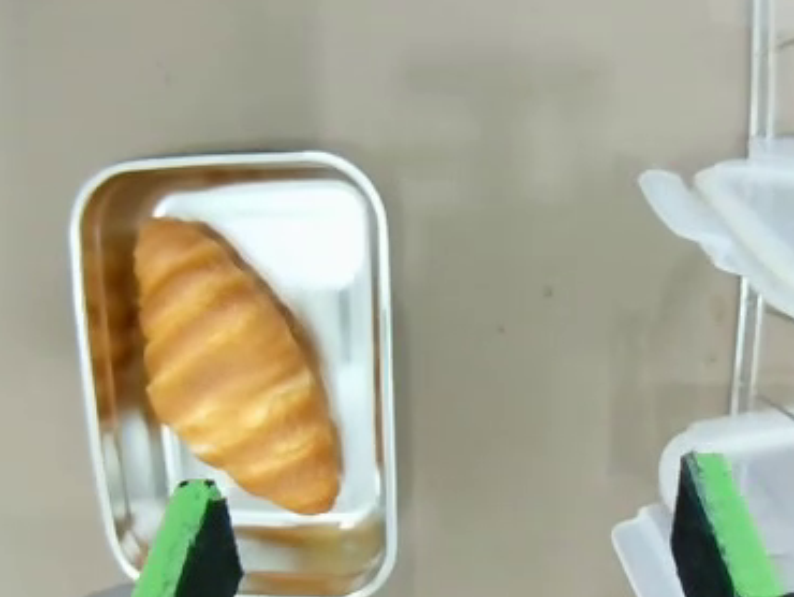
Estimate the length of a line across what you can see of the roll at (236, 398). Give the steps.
True size ≈ 12.6 cm
Endpoints: (191, 221), (263, 499)
Size in pixels = √((263 − 191)² + (499 − 221)²) = 287 px
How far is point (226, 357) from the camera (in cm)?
30.5
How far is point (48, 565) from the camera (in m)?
0.378
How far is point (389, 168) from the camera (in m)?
0.331
